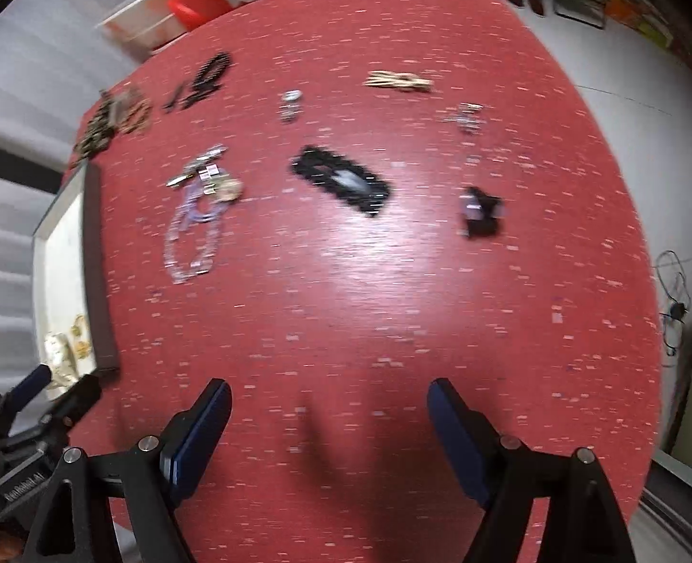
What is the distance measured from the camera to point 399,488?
172 mm

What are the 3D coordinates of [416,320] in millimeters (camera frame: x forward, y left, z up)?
(189, -47, -25)

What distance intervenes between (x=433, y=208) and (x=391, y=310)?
0.077m

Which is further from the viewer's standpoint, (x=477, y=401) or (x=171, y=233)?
(x=171, y=233)

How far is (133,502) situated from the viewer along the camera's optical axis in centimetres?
4.0

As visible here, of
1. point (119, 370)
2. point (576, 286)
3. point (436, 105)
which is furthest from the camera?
point (119, 370)

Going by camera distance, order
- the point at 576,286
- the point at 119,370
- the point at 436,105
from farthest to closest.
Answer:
the point at 119,370
the point at 436,105
the point at 576,286

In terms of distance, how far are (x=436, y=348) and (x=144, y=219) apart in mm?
298

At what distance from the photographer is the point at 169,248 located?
0.237 m

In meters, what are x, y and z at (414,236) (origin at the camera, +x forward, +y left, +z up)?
(0.196, -0.047, 0.031)

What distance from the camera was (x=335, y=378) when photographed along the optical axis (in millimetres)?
193

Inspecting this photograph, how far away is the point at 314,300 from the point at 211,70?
31.8 cm

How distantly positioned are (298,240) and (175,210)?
0.445 feet

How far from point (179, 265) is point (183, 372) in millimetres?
95

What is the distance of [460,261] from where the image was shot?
18.8cm

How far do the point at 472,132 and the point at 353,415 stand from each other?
0.231m

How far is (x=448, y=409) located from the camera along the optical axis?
0.299 ft

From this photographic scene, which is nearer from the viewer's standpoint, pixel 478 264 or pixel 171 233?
pixel 478 264

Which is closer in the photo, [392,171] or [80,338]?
[392,171]

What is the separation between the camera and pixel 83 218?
9.39 inches

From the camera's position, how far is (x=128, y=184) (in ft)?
0.879

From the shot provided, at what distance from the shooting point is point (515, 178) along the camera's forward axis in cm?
18.8

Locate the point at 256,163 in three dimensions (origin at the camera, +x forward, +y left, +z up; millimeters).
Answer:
(230, 75, 102)
